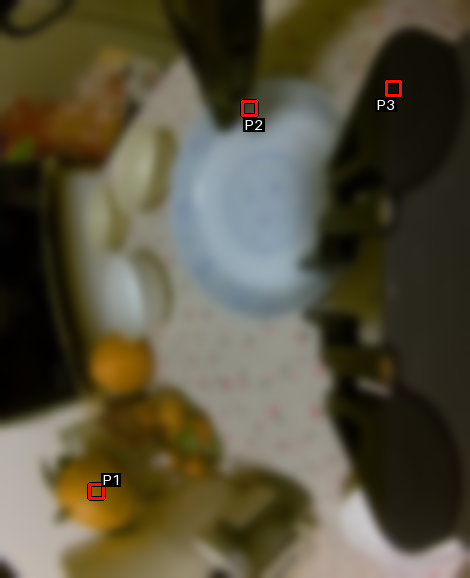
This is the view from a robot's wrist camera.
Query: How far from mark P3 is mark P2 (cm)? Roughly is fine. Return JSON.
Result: {"answer_cm": 15}
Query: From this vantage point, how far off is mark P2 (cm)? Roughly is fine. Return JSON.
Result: {"answer_cm": 17}
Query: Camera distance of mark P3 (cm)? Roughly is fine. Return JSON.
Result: {"answer_cm": 5}
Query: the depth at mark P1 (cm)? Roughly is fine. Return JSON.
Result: {"answer_cm": 18}
